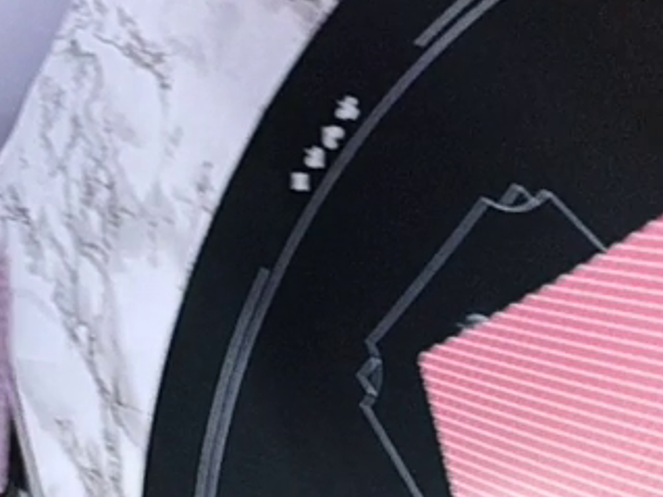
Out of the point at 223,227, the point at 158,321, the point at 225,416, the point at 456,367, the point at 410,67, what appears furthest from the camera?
the point at 158,321

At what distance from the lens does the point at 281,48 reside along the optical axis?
28.5cm

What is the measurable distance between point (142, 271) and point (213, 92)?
93mm

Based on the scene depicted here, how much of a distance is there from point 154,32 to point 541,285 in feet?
0.885

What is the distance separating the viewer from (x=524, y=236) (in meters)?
0.193

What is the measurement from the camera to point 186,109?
0.332 metres

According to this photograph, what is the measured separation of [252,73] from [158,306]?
0.373ft

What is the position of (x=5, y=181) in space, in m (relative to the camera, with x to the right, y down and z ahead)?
(-0.252, -0.050, 0.513)

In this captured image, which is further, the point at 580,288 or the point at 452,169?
the point at 452,169

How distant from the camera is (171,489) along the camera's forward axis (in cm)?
28.8

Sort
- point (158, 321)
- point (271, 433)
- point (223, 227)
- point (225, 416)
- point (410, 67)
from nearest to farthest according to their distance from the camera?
1. point (410, 67)
2. point (271, 433)
3. point (225, 416)
4. point (223, 227)
5. point (158, 321)

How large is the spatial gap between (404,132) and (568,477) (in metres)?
0.117

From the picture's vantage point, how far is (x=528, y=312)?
7.41 inches

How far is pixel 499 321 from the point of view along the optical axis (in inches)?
7.66

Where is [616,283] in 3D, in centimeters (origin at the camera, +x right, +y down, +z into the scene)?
(7.2, 0.9, 17.1)

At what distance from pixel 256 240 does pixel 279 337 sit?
0.041m

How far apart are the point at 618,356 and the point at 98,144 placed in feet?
1.049

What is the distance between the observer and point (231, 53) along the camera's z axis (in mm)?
312

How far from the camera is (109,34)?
16.25 inches

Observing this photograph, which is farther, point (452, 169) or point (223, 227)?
point (223, 227)

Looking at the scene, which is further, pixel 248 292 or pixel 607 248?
pixel 248 292

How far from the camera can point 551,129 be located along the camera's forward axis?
191mm

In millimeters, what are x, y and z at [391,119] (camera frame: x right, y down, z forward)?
(20, -42, 235)
